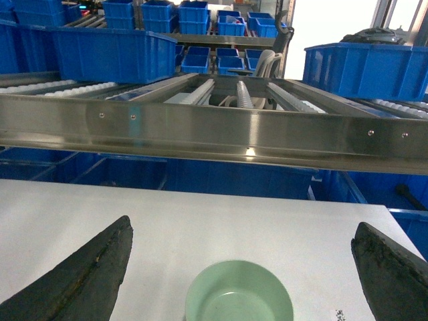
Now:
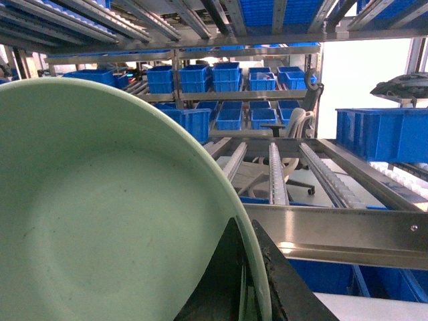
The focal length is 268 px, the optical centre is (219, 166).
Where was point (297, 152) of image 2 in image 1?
[265, 91]
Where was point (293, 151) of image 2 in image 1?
[261, 91]
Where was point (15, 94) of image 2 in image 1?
moved
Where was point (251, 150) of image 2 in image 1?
[218, 88]
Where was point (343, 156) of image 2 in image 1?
[309, 88]
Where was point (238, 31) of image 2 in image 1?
out of view
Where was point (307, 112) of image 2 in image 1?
[277, 54]
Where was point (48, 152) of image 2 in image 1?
out of view
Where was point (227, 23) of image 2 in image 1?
out of view
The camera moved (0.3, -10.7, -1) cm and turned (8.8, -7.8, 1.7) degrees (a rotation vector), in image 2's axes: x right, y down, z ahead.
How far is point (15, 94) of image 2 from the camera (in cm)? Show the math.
Same point in image 1: it moved, so can't triangulate
Estimated depth ≈ 7.6 cm
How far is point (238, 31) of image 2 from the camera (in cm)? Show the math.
Same point in image 1: out of view, so can't triangulate
Estimated depth ≈ 116.3 cm
